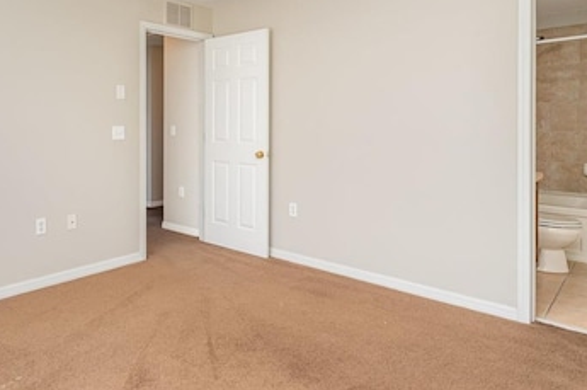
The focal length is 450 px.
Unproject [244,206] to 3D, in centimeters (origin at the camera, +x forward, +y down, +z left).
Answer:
(439, 10, 50)

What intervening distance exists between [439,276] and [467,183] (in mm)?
687

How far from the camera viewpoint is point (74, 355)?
2.35 metres

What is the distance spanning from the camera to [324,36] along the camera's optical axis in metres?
3.77

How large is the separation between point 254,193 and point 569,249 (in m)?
2.81

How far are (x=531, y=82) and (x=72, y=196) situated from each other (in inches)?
129

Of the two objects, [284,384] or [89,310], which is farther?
[89,310]

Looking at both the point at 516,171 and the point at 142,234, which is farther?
the point at 142,234

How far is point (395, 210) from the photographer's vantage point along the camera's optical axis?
11.9ft

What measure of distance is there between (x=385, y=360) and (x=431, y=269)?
43.4 inches

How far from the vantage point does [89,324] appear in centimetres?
272

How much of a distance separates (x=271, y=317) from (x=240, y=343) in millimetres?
404

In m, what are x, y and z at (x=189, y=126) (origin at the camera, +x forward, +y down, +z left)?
(4.81, -0.75, 1.15)

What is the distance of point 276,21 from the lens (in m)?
4.00

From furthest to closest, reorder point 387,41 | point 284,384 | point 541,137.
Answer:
point 541,137, point 387,41, point 284,384

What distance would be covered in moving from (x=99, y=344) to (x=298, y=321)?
47.4 inches

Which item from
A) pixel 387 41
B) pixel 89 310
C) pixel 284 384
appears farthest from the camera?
pixel 387 41

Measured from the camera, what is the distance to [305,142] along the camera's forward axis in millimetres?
4013

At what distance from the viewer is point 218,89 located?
440 cm

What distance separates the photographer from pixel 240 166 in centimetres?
437

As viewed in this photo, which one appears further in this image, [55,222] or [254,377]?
[55,222]

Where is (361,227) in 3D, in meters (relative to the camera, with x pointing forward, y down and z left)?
(3.81, 0.23, -0.49)

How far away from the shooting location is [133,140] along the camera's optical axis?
382cm
